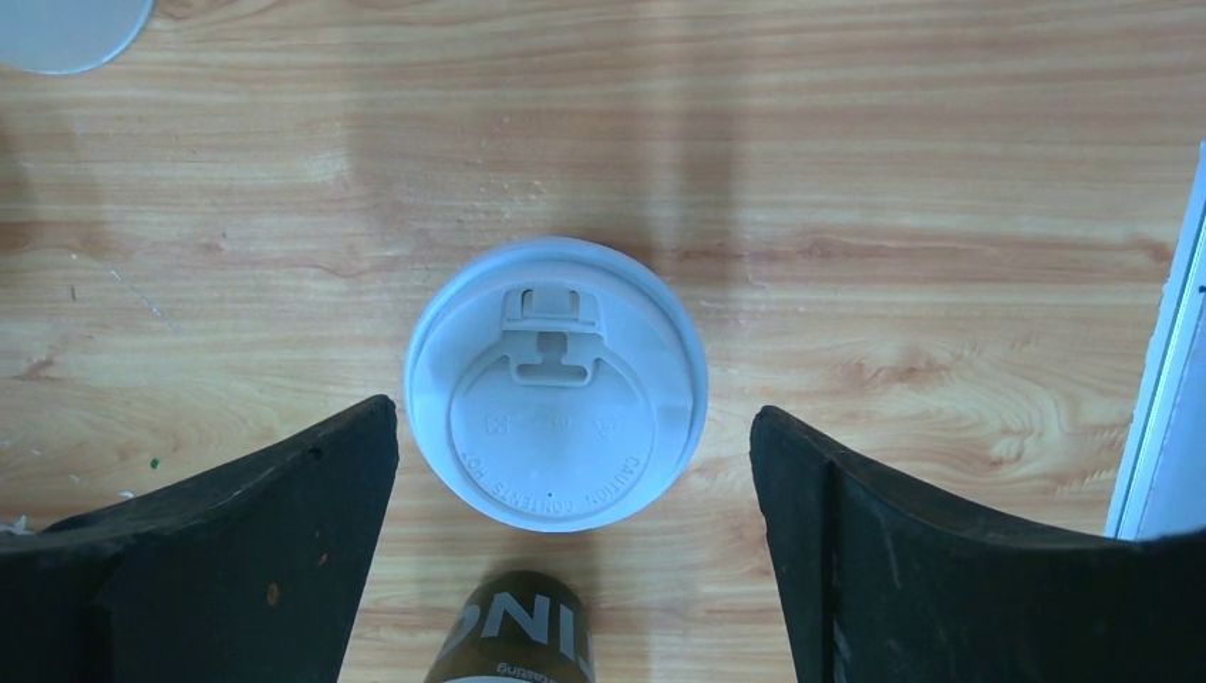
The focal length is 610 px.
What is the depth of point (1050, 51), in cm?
23.2
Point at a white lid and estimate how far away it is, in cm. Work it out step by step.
Location: (559, 366)
Edge pixels: (406, 384), (706, 384)
Apparent size = 706 - 406 = 300 px
Physical size ≈ 8.4 cm
Distance = focal length * physical size / apparent size = 610 * 8.4 / 300 = 17.1 cm
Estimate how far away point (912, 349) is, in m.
0.267
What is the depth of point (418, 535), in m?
0.304
